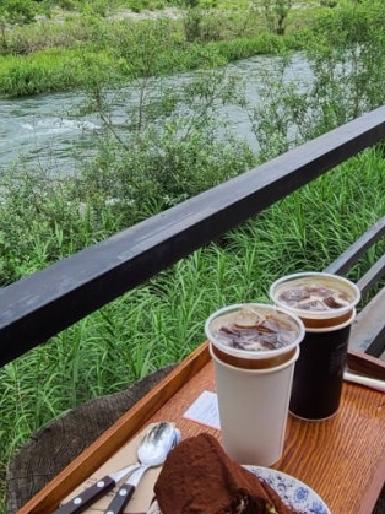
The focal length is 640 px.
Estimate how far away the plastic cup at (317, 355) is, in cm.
78.5
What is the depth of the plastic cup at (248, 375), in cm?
69.5
